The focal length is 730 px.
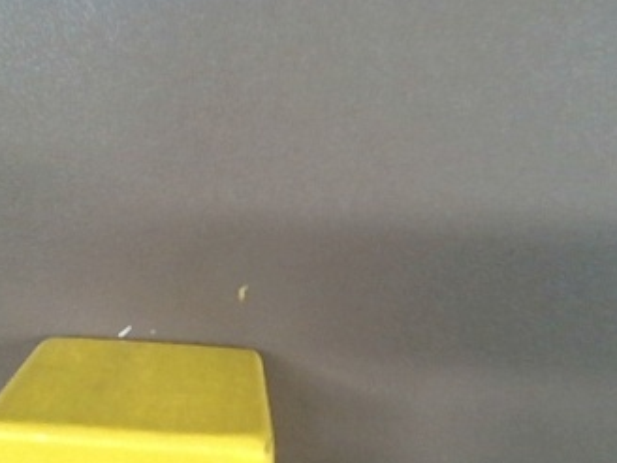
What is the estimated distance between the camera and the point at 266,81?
0.15m

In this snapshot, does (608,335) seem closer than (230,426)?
No

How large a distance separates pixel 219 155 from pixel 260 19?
0.090ft

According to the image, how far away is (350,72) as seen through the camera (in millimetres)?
150

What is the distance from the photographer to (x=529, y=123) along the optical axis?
0.15m

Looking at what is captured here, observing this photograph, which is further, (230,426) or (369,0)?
(369,0)

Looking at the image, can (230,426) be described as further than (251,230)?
No

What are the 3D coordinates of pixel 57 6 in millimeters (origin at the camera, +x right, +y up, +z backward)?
(-50, 45, -144)

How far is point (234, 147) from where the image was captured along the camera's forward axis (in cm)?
15.0

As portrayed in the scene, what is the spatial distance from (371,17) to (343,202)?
3.6cm

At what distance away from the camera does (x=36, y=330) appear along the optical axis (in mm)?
152

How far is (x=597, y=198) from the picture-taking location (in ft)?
0.52

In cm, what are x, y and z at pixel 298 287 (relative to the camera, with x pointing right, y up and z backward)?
(-0.2, -1.2, -15.5)

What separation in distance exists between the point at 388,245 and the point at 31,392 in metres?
0.08

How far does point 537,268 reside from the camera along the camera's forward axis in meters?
0.16

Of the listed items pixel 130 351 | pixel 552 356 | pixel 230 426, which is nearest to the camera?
pixel 230 426

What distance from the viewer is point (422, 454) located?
162mm

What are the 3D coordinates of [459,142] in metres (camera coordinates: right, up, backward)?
(0.030, 0.018, -0.153)

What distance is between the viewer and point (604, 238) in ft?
0.52

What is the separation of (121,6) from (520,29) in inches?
3.07

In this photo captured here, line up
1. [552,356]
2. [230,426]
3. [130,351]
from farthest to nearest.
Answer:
[552,356] > [130,351] > [230,426]

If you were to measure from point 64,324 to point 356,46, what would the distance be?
0.274ft

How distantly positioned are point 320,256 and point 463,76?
4.5cm
